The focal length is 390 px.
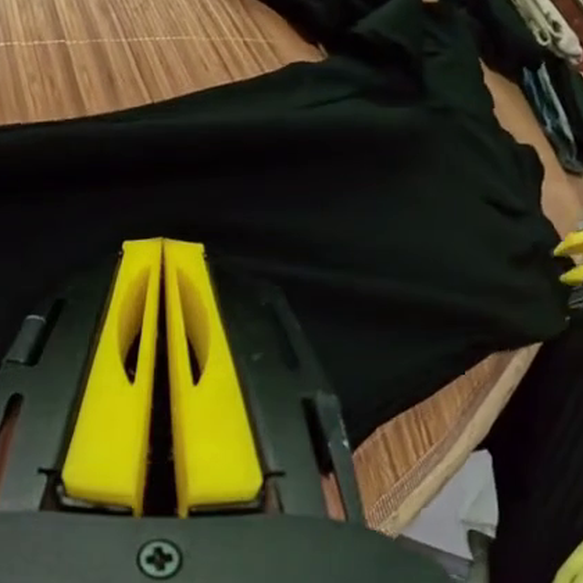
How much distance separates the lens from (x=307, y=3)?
38.8cm

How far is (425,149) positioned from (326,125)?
0.555 ft

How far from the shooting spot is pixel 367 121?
34.2 cm

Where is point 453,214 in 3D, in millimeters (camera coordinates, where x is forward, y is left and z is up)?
(425, -182, 79)

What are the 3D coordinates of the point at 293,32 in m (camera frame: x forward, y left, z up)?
(0.396, -0.021, 0.291)

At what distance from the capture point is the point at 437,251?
0.378 metres

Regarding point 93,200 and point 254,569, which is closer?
point 254,569

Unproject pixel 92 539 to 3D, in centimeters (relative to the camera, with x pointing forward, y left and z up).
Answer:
(4.6, 2.6, -3.7)

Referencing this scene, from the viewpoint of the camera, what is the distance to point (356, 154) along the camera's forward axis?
332 millimetres

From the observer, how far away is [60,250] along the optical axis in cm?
17.1

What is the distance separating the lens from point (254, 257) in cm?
24.3

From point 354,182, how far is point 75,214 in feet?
0.753

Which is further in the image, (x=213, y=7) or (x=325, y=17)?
(x=325, y=17)

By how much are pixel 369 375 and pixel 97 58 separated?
0.308 metres

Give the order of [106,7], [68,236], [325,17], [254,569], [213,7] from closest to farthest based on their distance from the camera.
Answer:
[254,569] < [68,236] < [106,7] < [213,7] < [325,17]

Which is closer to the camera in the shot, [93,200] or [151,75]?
[93,200]

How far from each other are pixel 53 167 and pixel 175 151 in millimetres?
76

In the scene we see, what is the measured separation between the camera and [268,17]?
1.241ft

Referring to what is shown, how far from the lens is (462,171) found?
0.487m

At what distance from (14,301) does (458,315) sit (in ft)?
1.215

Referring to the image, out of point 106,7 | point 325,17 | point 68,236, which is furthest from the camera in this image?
point 325,17

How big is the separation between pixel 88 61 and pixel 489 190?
1.760 feet

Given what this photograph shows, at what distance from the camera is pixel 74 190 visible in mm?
182
